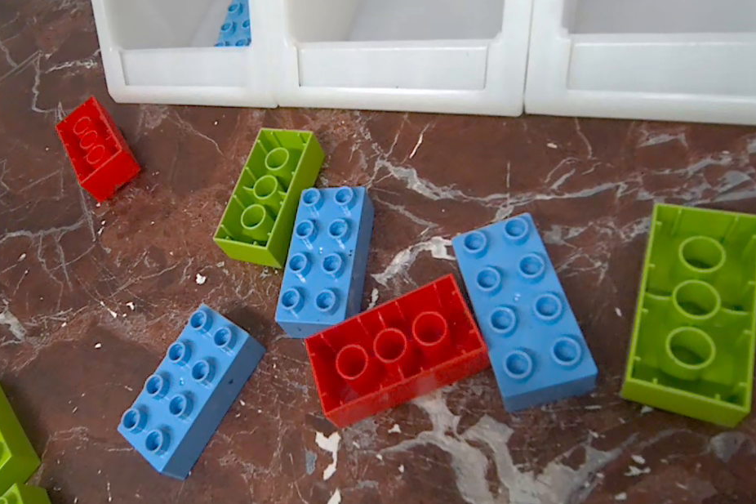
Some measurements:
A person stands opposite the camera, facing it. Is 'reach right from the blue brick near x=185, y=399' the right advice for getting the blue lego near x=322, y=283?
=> no
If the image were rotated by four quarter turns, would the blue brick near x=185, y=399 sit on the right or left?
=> left
